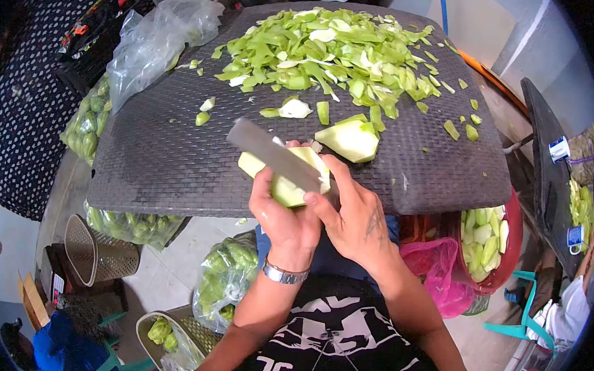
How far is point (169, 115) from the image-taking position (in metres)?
0.431

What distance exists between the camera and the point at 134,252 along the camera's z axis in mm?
954

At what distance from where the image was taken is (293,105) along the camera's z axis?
15.98 inches

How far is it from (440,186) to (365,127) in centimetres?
19.8

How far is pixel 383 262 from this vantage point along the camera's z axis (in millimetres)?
256

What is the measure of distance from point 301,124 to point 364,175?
15.7 cm

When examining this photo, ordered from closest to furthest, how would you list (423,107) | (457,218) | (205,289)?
1. (423,107)
2. (457,218)
3. (205,289)

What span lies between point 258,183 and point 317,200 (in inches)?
2.89

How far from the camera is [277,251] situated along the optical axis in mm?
252

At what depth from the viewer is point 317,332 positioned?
28.4 cm

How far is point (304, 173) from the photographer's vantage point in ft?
0.848

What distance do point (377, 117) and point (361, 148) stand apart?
0.100m

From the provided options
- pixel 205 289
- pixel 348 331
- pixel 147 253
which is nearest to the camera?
pixel 348 331

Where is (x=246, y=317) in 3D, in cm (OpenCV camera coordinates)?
(-8.1, 21.5, 28.8)

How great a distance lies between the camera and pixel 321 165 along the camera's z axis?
0.917 ft

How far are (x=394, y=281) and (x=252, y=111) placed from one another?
403mm

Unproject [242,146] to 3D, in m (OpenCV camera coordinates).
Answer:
(-0.053, -0.039, 0.200)

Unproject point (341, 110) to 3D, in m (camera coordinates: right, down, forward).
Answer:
(0.092, -0.155, 0.411)

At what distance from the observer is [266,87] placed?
1.418 ft

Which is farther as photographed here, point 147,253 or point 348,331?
point 147,253

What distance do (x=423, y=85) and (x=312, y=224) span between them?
44.3cm

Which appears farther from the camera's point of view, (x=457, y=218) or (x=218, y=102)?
(x=457, y=218)

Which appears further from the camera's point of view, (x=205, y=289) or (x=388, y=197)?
(x=205, y=289)
